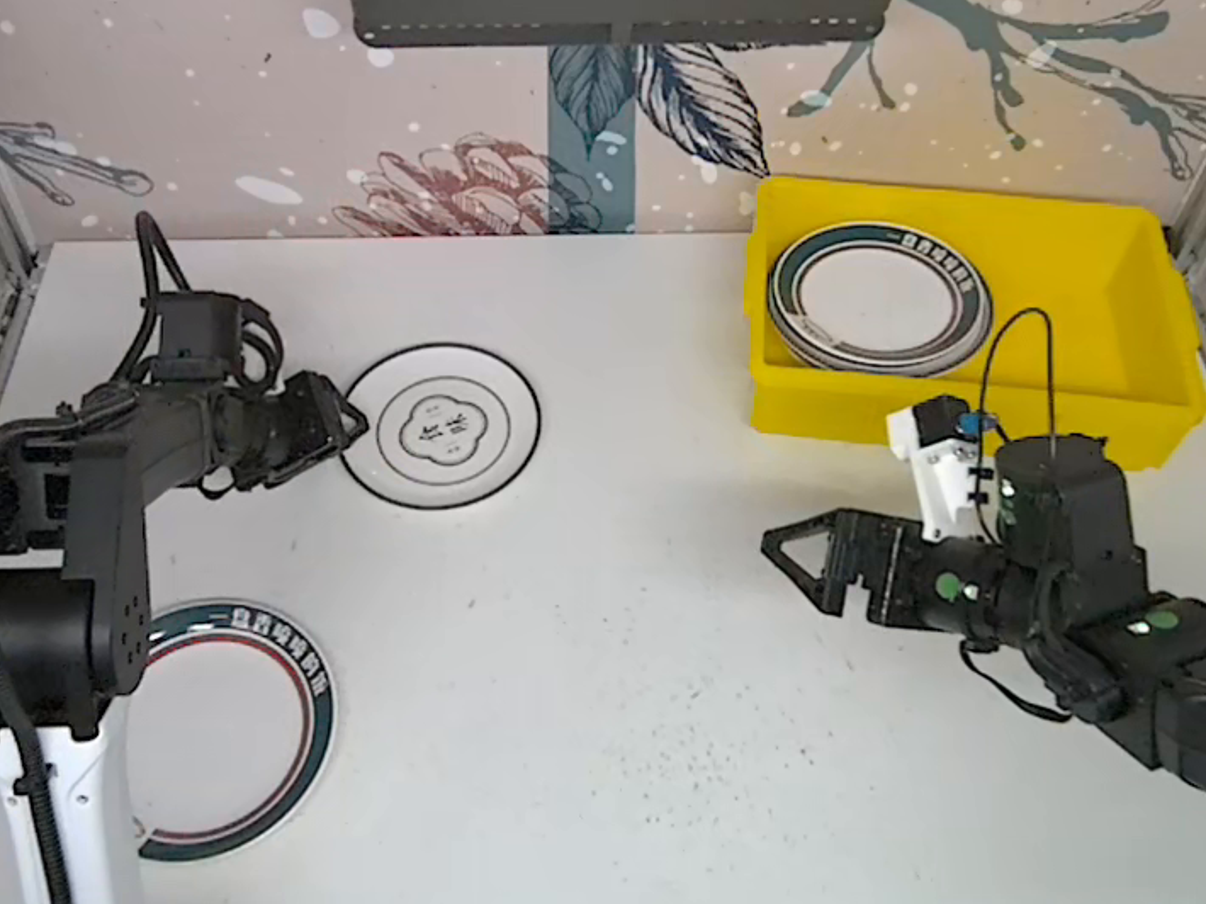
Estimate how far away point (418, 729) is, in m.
0.914
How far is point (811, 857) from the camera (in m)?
0.859
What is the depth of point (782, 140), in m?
1.222
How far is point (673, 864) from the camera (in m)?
0.858
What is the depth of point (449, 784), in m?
0.898
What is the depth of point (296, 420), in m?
0.973
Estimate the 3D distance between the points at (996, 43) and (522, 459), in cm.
57.8
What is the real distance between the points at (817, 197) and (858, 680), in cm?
47.9
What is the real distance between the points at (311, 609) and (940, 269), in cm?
63.9
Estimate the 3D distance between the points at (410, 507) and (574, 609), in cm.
16.4
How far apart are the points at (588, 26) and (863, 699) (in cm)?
55.0
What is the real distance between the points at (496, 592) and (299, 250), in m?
0.461
